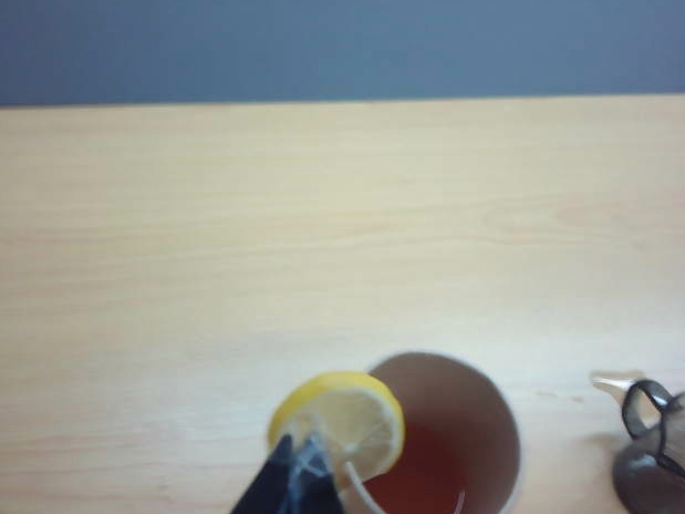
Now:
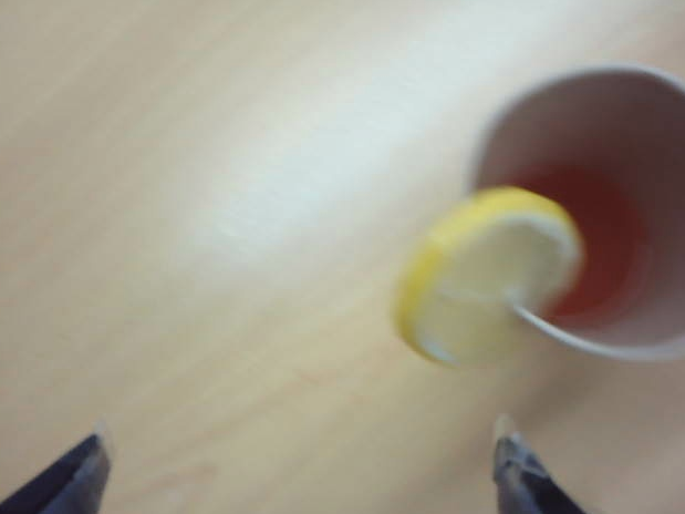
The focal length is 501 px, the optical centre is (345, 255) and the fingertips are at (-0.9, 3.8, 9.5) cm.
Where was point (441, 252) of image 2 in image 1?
[322, 386]
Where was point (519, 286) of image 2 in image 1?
[357, 447]
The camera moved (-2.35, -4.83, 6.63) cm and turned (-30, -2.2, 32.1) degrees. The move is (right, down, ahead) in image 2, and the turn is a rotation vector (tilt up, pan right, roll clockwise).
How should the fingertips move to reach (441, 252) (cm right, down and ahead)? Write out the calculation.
Same point in image 1: (322, 386)
Lens distortion: small
Without the rotation = (322, 386) rotated by (30, 2.2, -32.1) degrees = (341, 118)
Shift in y = 118 - 252 = -134 px
Pixels from centre = 118 - 255 = -137 px
Depth = (focal length × move down - pixels from centre × move ahead) / shift = (501 × (-4.83) - (-137) × 6.63) / (-134) = (-2419.83 - (-908.31)) / (-134) = -1511.52 / (-134) = 11.3 cm
Right of the camera = (x - centre x) × depth / focal length = (441 - 345) × 11.3 / 501 = 2.2 cm
Down from the camera = (y - centre y) × depth / focal length = (252 - 255) × 11.3 / 501 = -0.1 cm
Offset = (right, down, depth) - fingertips = (2.2, -0.1, 11.3) - (-0.9, 3.8, 9.5) = (3.1, -3.9, 1.8) cm
Between the fingers? no
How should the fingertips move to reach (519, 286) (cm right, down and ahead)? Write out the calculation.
Same point in image 1: (357, 447)
Lens distortion: small
Without the rotation = (357, 447) rotated by (30, 2.2, -32.1) degrees = (399, 149)
Shift in y = 149 - 286 = -137 px
Pixels from centre = 149 - 255 = -106 px
Depth = (focal length × move down - pixels from centre × move ahead) / shift = (501 × (-4.83) - (-106) × 6.63) / (-137) = (-2419.83 - (-702.78)) / (-137) = -1717.05 / (-137) = 12.5 cm
Right of the camera = (x - centre x) × depth / focal length = (519 - 345) × 12.5 / 501 = 4.3 cm
Down from the camera = (y - centre y) × depth / focal length = (286 - 255) × 12.5 / 501 = 0.8 cm
Offset = (right, down, depth) - fingertips = (4.3, 0.8, 12.5) - (-0.9, 3.8, 9.5) = (5.2, -3.0, 3.0) cm
Between the fingers? no
